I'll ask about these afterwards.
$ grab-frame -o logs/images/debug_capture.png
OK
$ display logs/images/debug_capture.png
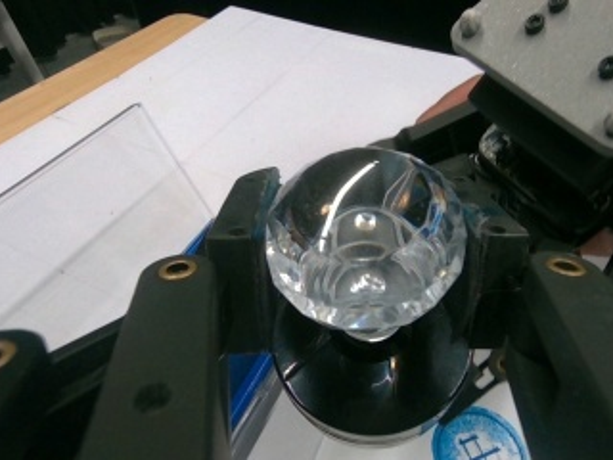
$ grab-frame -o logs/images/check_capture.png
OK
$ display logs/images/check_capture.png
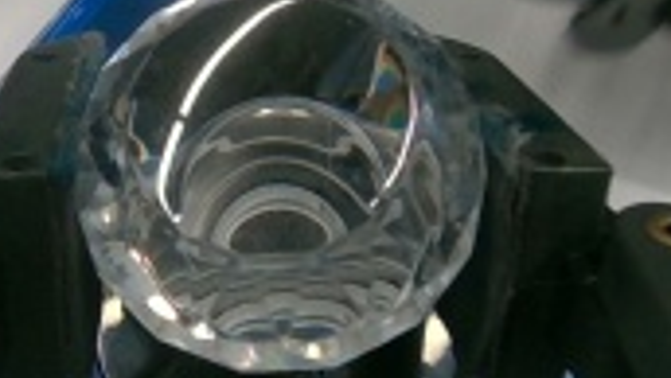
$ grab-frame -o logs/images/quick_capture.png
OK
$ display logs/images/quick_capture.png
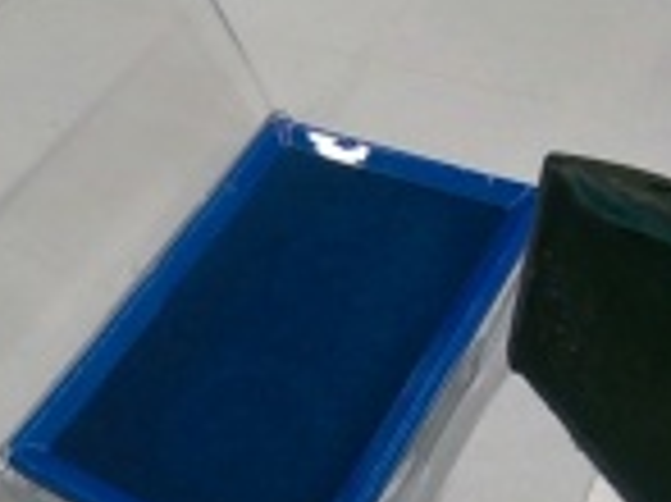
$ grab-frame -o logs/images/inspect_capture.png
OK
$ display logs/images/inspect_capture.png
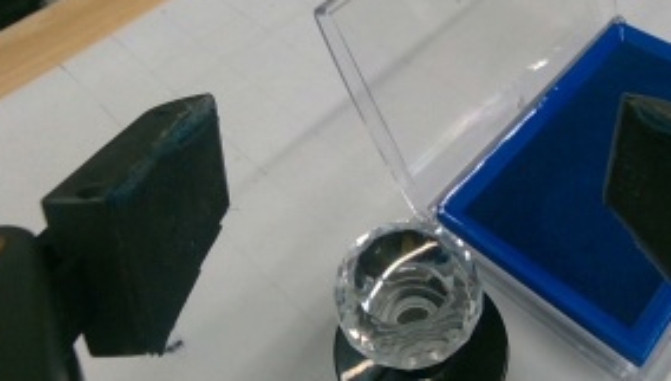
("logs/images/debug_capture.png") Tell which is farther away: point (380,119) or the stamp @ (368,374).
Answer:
I'd go with point (380,119).
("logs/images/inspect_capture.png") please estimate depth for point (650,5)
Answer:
It's about 9.6 in away.
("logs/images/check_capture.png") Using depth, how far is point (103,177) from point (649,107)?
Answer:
approx 9.0 in
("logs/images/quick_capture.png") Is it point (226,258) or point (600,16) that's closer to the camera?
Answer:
Should be point (226,258).
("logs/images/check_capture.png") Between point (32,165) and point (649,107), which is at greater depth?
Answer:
Point (649,107), I'd say.
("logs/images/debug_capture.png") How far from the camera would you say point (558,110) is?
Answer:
Its depth is about 3.4 in.
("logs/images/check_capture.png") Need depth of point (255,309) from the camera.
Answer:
3.3 in, roughly.
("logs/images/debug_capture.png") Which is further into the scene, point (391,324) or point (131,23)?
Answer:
point (131,23)
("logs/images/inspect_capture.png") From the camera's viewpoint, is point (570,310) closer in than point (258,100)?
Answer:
yes
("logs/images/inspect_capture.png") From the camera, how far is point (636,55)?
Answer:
Its depth is about 8.2 in.
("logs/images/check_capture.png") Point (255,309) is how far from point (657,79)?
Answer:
Just about 9.2 in.
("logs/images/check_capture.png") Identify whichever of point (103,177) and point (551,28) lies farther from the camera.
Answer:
I'd go with point (551,28).
